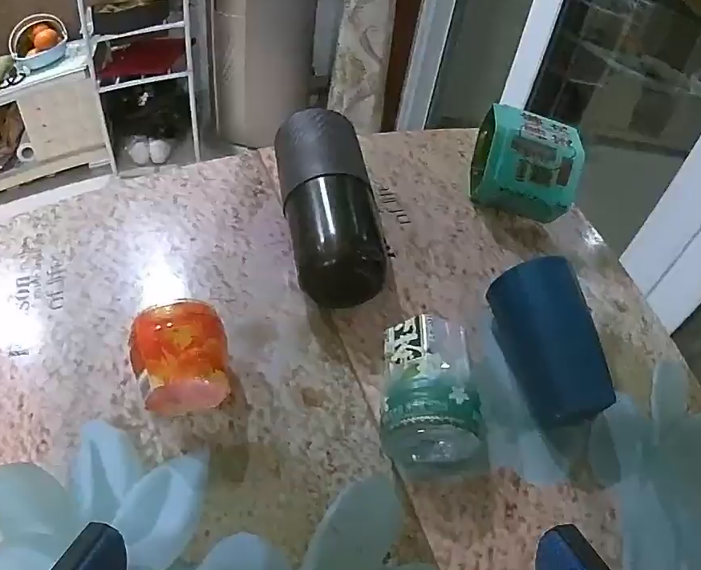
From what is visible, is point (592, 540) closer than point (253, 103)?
Yes

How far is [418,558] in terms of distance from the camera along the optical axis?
272 mm

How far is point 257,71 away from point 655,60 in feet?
5.95

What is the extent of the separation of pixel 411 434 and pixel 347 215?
166 mm

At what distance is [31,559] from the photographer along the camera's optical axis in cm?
23.4

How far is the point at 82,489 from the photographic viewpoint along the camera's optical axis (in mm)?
271

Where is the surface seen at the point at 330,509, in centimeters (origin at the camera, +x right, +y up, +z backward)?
(-1.3, -14.0, -28.7)

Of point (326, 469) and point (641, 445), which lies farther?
point (641, 445)

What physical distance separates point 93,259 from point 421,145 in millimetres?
370

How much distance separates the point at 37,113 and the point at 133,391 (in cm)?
154.0

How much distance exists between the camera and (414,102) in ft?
5.45

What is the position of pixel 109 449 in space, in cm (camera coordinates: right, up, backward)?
(-16.5, -10.5, -29.3)

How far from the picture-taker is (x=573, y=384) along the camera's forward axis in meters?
0.31

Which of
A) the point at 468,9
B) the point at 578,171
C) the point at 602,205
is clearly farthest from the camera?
the point at 602,205

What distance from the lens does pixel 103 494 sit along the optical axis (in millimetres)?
272

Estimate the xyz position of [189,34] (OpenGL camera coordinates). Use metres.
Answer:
(-0.476, 0.797, -1.333)

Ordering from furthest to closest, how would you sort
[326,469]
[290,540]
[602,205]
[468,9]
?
[602,205] > [468,9] > [326,469] > [290,540]

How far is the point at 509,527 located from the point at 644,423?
0.551ft

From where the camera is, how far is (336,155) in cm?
39.5

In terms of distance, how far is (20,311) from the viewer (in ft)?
1.17

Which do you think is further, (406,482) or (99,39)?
(99,39)

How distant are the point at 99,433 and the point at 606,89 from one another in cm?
235.7

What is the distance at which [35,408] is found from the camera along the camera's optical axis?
0.30m
